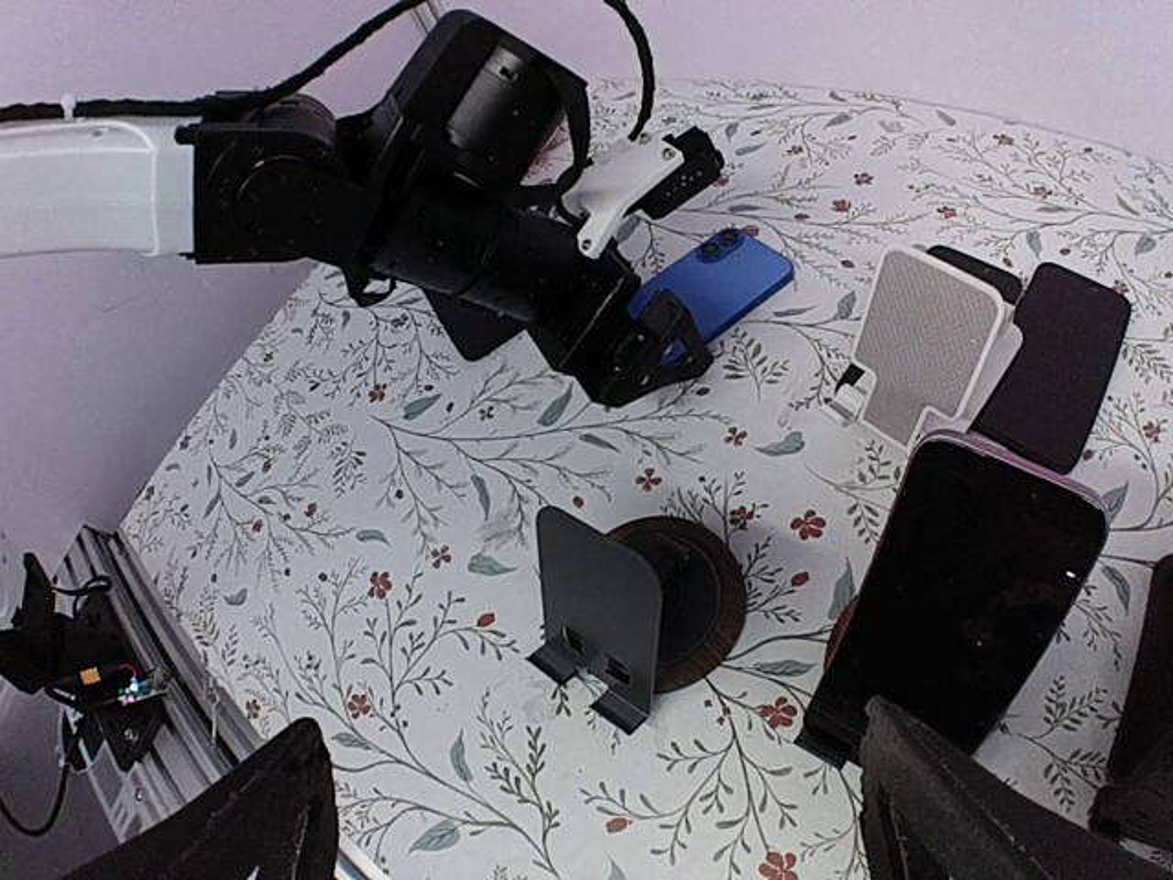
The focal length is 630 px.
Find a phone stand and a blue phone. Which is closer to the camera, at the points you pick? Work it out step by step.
Phone stand: at (642, 600), depth ≈ 23.6 cm
Blue phone: at (723, 279), depth ≈ 40.2 cm
Compare the depths: 23.6 < 40.2
Closer to the camera: phone stand
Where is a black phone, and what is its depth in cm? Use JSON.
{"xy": [992, 541], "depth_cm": 16.6}
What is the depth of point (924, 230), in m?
0.38
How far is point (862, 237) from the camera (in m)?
0.39
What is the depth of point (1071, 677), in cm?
21.4
